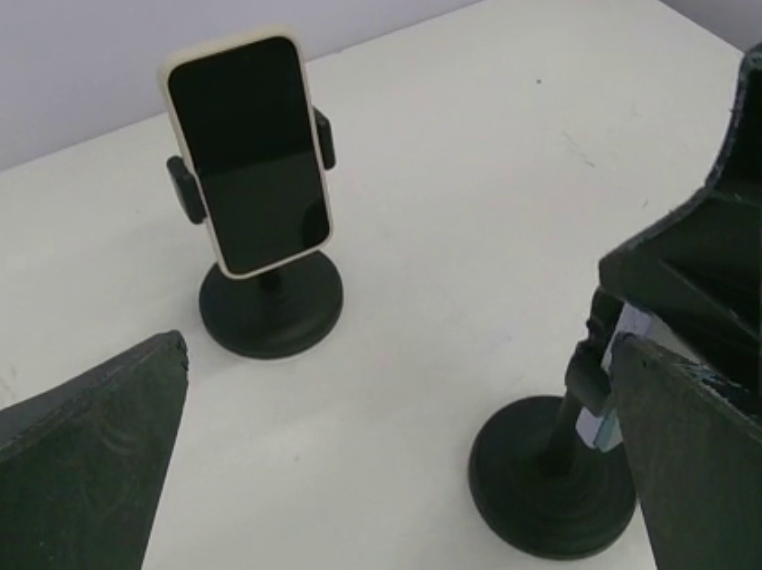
> Quick sanity check: is the black round-base phone stand @ (266, 317) closer than 28 cm to the end effector tips?
no
